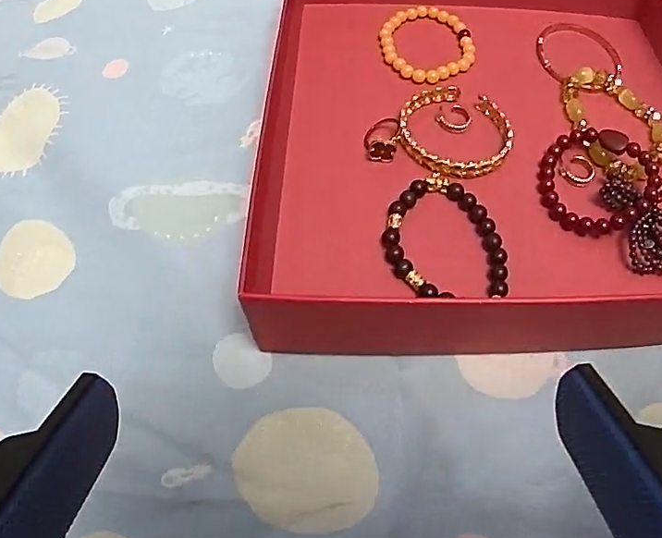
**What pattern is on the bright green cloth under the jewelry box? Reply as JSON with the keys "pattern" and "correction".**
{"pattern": "pale round spots and other light shapes", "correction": "The cloth is light blue, not bright green."}

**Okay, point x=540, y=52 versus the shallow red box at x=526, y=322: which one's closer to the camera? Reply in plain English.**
It's the shallow red box at x=526, y=322.

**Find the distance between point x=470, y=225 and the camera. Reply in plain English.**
The camera is 25.3 cm from point x=470, y=225.

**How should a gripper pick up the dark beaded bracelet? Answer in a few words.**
Pinch the beads gently, lift slowly.

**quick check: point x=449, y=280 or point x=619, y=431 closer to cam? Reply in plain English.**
It looks like point x=619, y=431 is nearer.

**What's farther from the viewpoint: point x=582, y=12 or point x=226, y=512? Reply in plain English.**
Point x=582, y=12 sits farther back.

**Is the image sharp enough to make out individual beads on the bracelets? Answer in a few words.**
Yes, though slightly soft.

